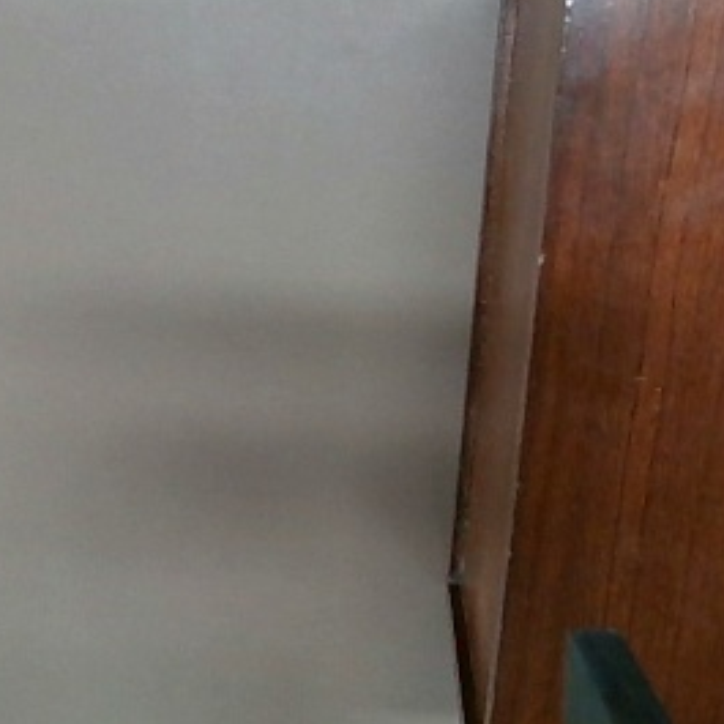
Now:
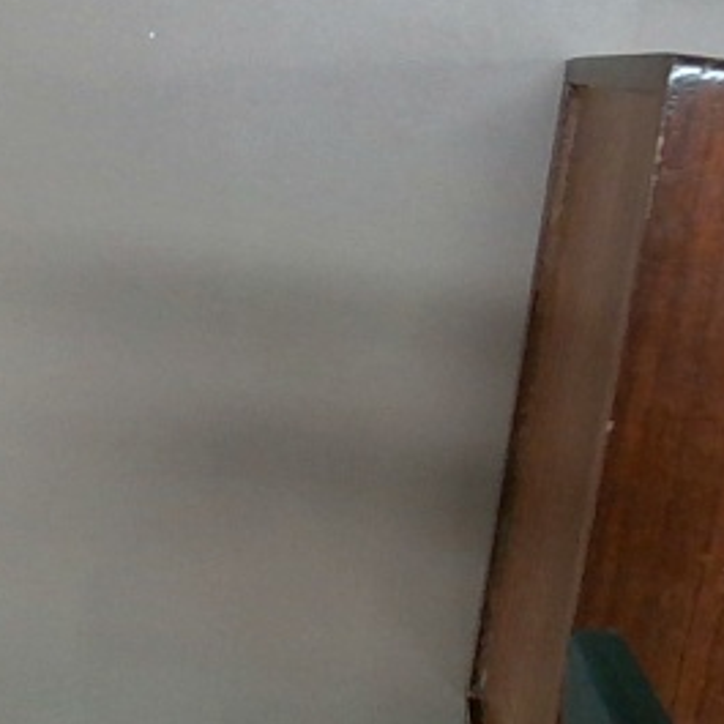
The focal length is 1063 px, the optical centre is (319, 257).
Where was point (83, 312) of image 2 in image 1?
[57, 235]
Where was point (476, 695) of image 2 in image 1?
[456, 581]
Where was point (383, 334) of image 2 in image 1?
[346, 238]
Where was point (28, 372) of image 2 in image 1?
[9, 297]
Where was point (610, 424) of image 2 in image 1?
[541, 258]
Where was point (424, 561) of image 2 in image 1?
[399, 456]
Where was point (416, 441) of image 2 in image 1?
[384, 340]
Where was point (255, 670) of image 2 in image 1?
[244, 573]
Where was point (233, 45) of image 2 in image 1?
out of view
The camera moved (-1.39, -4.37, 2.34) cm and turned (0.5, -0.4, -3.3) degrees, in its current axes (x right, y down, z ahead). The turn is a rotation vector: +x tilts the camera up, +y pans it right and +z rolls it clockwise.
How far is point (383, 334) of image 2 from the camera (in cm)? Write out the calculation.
Same point in image 1: (346, 238)
Lens distortion: small
With the camera's turn undone = (346, 238) rotated by (-0.5, 0.4, 3.3) degrees = (354, 249)
Shift in y = 249 − 334 = -85 px
Pixels from centre = 249 − 257 = -8 px
Depth = (focal length × move down − pixels from centre × move ahead) / shift = (1063 × (-4.37) − (-8) × 2.34) / (-85) = (-4645.31 − (-18.72)) / (-85) = -4626.59 / (-85) = 54.4 cm
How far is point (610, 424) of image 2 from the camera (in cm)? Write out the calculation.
Same point in image 1: (541, 258)
Lens distortion: small
With the camera's turn undone = (541, 258) rotated by (-0.5, 0.4, 3.3) degrees = (548, 280)
Shift in y = 280 − 424 = -144 px
Pixels from centre = 280 − 257 = 23 px
Depth = (focal length × move down − pixels from centre × move ahead) / shift = (1063 × (-4.37) − 23 × 2.34) / (-144) = (-4645.31 − 53.82) / (-144) = -4699.13 / (-144) = 32.6 cm
